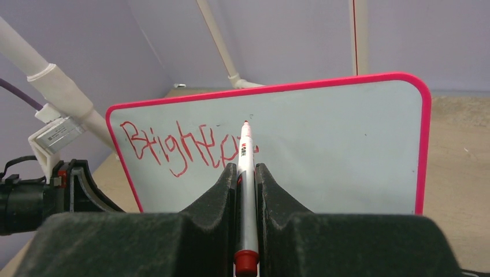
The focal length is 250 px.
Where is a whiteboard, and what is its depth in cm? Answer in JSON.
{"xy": [341, 128], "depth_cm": 21.7}
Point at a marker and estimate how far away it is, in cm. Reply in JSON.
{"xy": [247, 203], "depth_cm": 9.4}
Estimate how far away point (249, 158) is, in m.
0.155
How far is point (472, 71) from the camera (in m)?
0.488
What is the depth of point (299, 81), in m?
0.705
